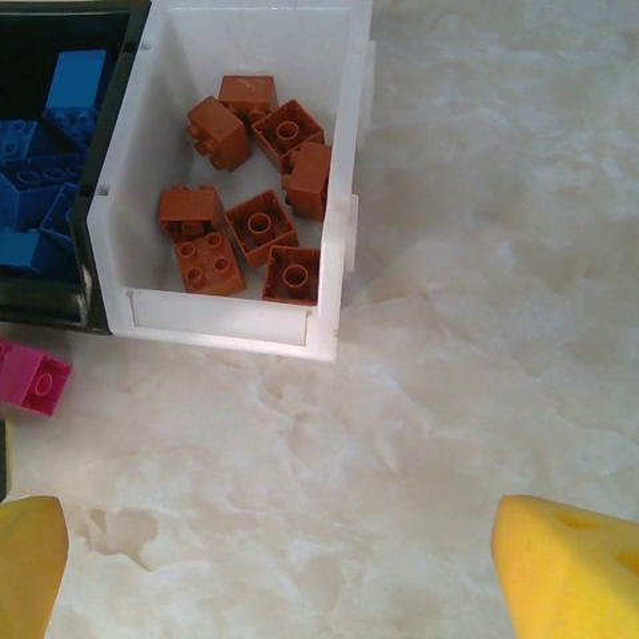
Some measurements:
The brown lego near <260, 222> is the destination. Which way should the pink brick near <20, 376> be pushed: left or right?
right
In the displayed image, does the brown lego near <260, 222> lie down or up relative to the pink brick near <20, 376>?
up
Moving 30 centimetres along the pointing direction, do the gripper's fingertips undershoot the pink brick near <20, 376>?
no
